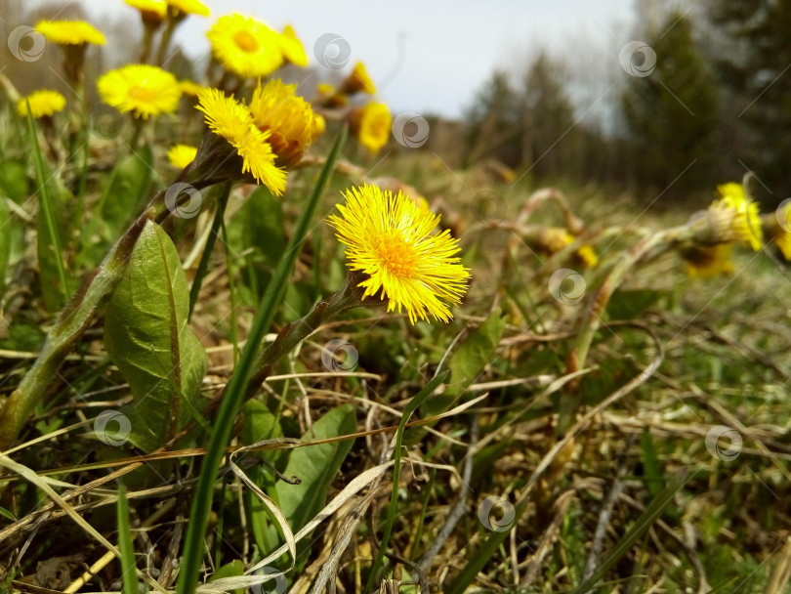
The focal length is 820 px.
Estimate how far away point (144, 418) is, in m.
0.174
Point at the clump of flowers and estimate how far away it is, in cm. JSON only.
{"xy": [400, 253], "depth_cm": 16.0}
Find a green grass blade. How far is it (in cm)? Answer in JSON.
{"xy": [47, 205], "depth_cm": 20.3}
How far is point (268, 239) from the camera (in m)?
0.265
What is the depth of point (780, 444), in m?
0.269
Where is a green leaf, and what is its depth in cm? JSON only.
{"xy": [155, 341], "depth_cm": 16.9}
